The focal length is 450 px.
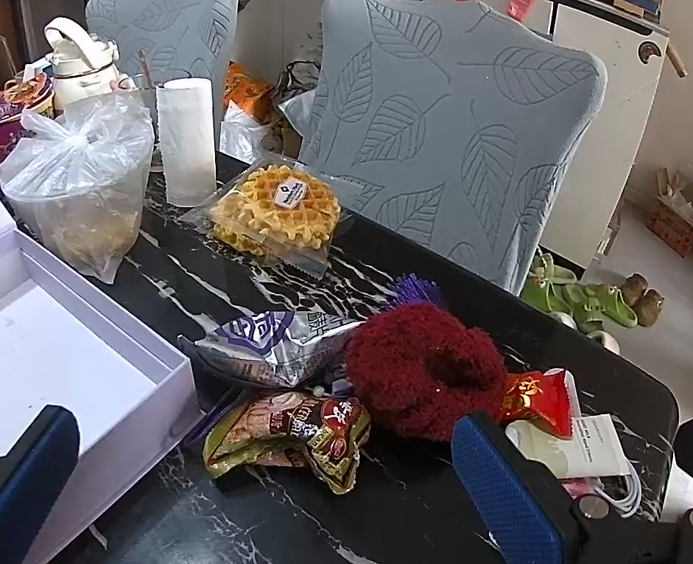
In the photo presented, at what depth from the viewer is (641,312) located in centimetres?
151.9

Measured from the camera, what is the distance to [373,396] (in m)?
0.237

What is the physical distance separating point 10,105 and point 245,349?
44.8 cm

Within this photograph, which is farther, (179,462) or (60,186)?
(60,186)

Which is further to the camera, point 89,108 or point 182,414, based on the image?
point 89,108

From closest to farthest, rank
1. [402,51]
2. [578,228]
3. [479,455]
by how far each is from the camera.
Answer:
[479,455] < [402,51] < [578,228]

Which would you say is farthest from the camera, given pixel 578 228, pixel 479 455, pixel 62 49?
pixel 578 228

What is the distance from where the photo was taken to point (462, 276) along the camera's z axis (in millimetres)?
413

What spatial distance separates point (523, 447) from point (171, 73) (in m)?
0.747

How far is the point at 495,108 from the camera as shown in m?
0.575

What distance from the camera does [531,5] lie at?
1.156 m

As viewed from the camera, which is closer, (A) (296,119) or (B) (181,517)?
(B) (181,517)

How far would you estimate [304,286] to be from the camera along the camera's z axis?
37.6cm

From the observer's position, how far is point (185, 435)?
0.844 feet

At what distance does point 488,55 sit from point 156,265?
0.530 m

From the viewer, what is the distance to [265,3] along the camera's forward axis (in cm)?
208.7

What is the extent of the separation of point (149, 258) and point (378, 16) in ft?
1.706

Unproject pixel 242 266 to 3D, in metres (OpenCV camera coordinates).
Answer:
(-0.090, -0.014, 0.387)

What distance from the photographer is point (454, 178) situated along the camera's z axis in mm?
622

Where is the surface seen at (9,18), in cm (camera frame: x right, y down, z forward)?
(-263.7, -221.4, 245.8)

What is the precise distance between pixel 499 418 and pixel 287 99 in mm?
1944

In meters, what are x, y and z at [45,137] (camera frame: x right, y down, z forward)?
(-0.279, -0.140, 0.342)

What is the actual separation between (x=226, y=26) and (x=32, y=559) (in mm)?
699
